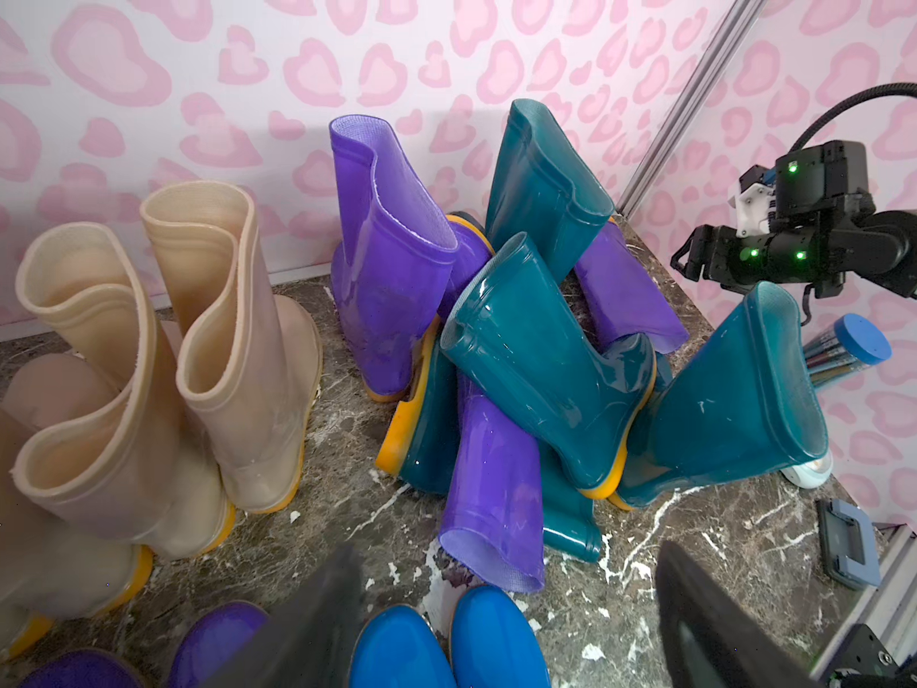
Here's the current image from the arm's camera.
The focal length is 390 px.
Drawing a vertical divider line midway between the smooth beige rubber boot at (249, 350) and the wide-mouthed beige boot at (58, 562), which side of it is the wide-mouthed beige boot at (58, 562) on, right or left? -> Left
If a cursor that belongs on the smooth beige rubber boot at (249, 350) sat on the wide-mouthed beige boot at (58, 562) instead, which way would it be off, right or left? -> Left
